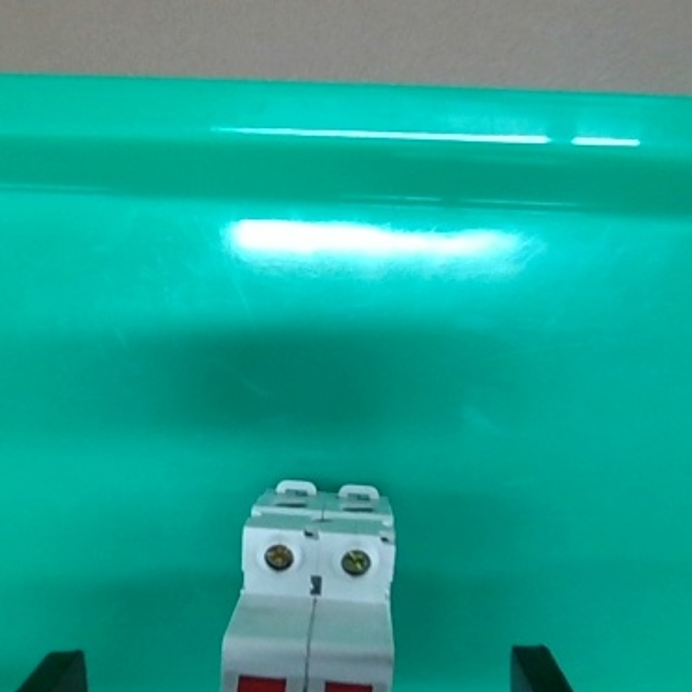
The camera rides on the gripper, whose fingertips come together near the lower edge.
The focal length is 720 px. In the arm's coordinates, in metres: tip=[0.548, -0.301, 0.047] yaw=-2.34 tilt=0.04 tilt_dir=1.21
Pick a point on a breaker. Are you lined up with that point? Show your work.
Breaker: pixel (315, 603)
Spot straight below the gripper: (299, 661)
Gap right in the picture ≈ 0.004 m
Gap up in the picture ≈ 0.012 m
Picture right, in the arm's axes = (cos(yaw), sin(yaw)) = (cos(-2.34), sin(-2.34)) = (-0.696, -0.718)
Picture up, in the arm's axes = (-sin(yaw), cos(yaw)) = (0.718, -0.696)
Move = gap right × picture right + gap up × picture up = 0.004 × (-0.696, -0.718) + 0.012 × (0.718, -0.696) = (0.006, -0.011) m
Target = tip + move = (0.548, -0.301) + (0.006, -0.011) = (0.554, -0.312) m
Length of the move = √(0.006² + (-0.011)²) = 0.013 m
Lined up (within 0.02 m)? 0.013 < 0.02, so yes
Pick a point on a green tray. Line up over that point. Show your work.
Green tray: pixel (638, 434)
Spot straight below the gripper: (299, 661)
Gap right in the picture ≈ 0.093 m
Gap up in the picture ≈ 0.043 m
Picture right, in the arm's axes = (cos(yaw), sin(yaw)) = (cos(-2.34), sin(-2.34)) = (-0.696, -0.718)
Picture up, in the arm's axes = (-sin(yaw), cos(yaw)) = (0.718, -0.696)
Move = gap right × picture right + gap up × picture up = 0.093 × (-0.696, -0.718) + 0.043 × (0.718, -0.696) = (-0.034, -0.097) m
Target = tip + move = (0.548, -0.301) + (-0.034, -0.097) = (0.514, -0.398) m
Length of the move = √((-0.034)² + (-0.097)²) = 0.103 m
Already lined up (within 0.02 m)? 0.103 ≥ 0.02, so no
